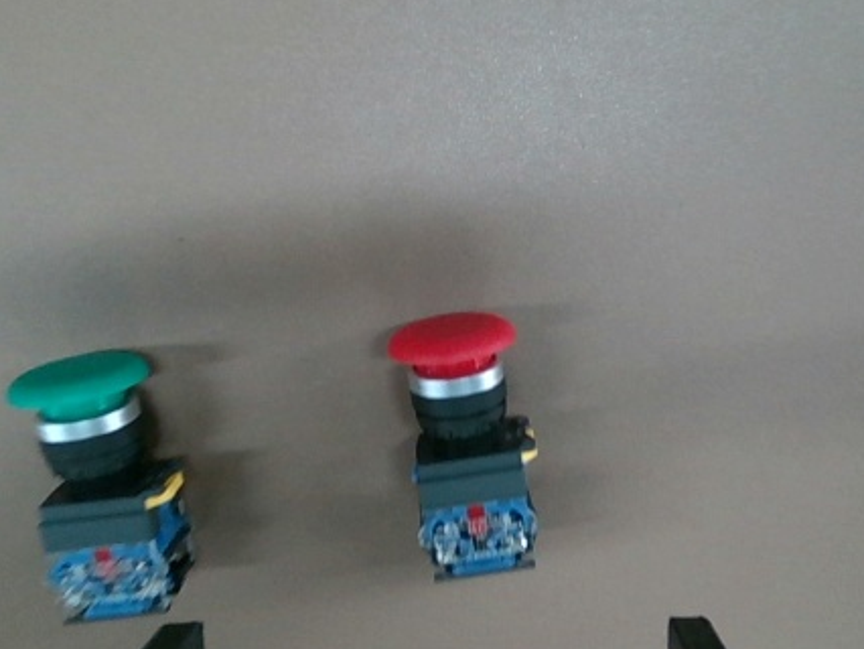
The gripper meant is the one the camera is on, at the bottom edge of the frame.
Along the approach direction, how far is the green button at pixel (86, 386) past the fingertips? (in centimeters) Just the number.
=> 7
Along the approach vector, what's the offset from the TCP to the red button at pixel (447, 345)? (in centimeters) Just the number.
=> 7
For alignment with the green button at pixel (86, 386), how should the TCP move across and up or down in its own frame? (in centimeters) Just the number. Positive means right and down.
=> -11, -4
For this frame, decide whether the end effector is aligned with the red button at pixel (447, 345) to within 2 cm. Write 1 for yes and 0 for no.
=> 0
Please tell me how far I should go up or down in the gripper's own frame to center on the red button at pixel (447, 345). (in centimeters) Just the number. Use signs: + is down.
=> -5
